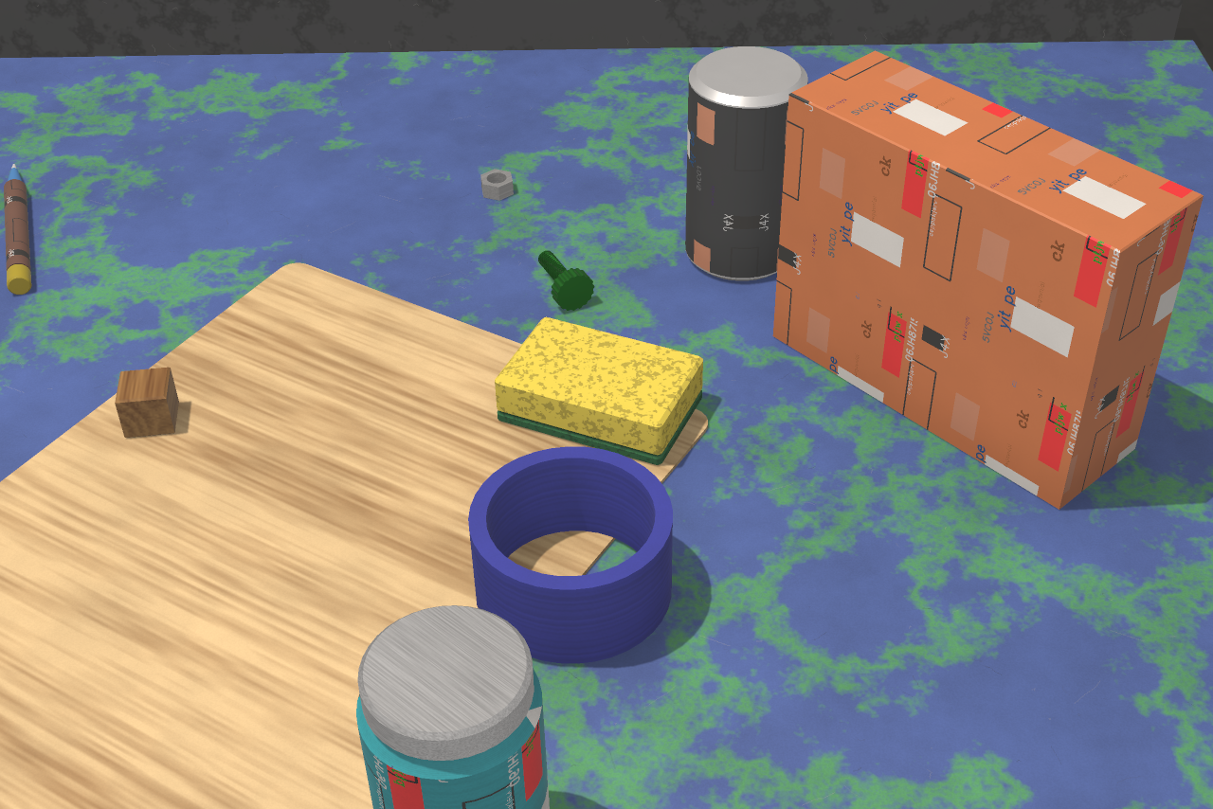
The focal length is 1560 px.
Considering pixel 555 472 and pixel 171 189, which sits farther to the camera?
pixel 171 189

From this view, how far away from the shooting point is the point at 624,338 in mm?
831

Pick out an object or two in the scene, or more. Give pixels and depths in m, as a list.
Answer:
- marker (16,234): 0.947 m

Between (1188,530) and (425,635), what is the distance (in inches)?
15.70

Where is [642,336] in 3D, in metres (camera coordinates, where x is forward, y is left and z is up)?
(0.882, -0.020, 0.038)

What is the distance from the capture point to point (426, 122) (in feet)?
3.506

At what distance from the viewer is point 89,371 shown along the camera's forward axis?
86.6 centimetres

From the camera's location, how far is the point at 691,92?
2.834ft

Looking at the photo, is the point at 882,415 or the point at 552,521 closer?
the point at 552,521

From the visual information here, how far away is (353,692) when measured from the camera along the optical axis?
68.6 cm

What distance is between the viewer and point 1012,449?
2.542 ft

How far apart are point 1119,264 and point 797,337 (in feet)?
0.727

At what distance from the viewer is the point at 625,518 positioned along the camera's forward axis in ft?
2.437

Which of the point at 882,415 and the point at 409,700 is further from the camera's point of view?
the point at 882,415

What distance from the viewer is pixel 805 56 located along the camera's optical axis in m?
1.133

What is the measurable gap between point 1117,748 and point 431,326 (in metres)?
0.434

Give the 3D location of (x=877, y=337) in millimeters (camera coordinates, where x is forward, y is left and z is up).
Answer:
(813, -141, 35)

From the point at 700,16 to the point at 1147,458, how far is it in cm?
55.8
